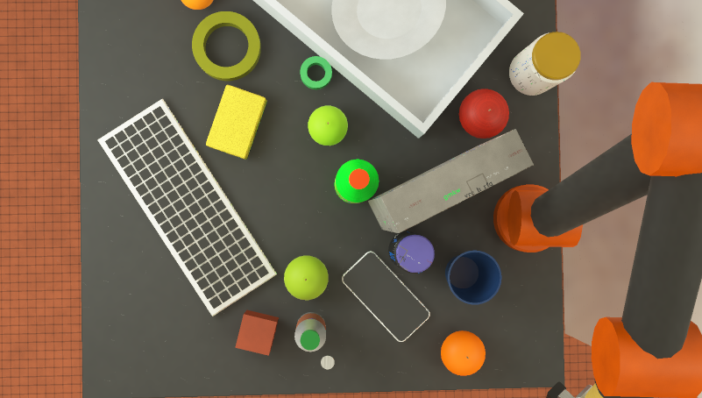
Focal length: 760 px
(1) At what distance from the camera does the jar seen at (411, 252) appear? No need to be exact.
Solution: About 1.2 meters.
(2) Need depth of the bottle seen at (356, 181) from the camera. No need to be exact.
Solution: About 1.1 meters.
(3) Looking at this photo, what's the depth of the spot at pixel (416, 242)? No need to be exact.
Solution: About 1.2 meters.
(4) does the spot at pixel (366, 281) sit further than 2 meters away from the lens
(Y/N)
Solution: N.
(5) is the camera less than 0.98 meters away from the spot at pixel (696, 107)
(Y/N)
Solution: Y.
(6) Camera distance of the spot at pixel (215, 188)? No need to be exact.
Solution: About 1.3 meters.
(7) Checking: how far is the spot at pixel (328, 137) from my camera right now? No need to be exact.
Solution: About 1.3 meters.
